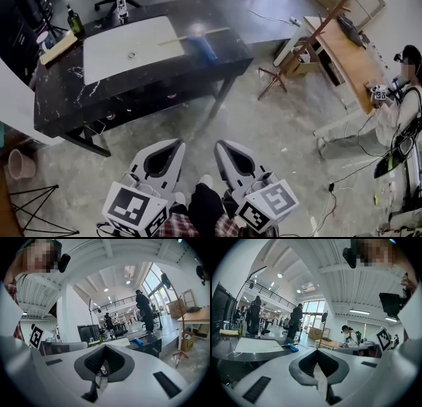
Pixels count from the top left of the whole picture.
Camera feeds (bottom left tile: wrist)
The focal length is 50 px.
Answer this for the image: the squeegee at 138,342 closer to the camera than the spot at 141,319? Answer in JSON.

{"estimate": true}

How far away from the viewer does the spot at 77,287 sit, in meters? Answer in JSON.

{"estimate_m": 4.799}

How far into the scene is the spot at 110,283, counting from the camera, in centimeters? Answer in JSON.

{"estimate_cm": 521.0}

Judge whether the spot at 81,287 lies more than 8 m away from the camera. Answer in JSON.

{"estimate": false}

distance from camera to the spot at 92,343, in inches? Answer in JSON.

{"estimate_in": 34.3}

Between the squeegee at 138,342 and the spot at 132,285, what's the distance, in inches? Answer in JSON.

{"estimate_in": 301.0}

